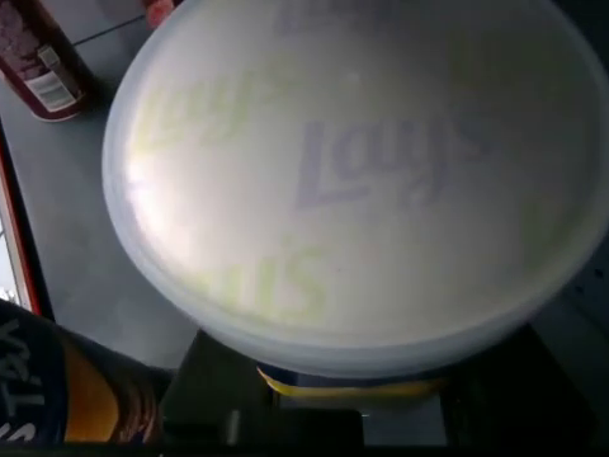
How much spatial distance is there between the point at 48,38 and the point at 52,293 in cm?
20.6

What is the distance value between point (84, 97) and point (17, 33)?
69 millimetres

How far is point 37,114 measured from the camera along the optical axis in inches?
14.96

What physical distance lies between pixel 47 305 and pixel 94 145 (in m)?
0.142

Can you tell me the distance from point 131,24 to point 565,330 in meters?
0.475

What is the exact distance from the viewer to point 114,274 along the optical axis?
294 mm

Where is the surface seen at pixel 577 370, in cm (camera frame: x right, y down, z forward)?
(15.3, 7.9, 22.9)

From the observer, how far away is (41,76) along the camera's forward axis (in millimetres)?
356

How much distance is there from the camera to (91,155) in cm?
35.6

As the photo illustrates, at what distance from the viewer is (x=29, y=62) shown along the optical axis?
13.54 inches

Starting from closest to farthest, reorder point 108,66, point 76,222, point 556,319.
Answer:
1. point 556,319
2. point 76,222
3. point 108,66

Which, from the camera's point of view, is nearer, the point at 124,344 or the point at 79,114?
the point at 124,344

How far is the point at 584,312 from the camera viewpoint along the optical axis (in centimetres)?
24.3

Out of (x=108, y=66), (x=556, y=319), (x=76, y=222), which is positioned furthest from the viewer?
(x=108, y=66)

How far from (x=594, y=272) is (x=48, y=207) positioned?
14.81 inches

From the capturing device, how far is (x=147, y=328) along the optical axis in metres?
0.272

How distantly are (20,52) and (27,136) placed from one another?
73 millimetres

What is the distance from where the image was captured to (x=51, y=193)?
1.113ft

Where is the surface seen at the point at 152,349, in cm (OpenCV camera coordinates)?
(-9.4, 7.6, 26.4)

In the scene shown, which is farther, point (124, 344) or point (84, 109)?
point (84, 109)

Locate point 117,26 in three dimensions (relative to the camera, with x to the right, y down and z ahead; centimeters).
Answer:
(-19.8, -21.4, 44.7)

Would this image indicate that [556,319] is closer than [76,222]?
Yes

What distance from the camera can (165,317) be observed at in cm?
27.4
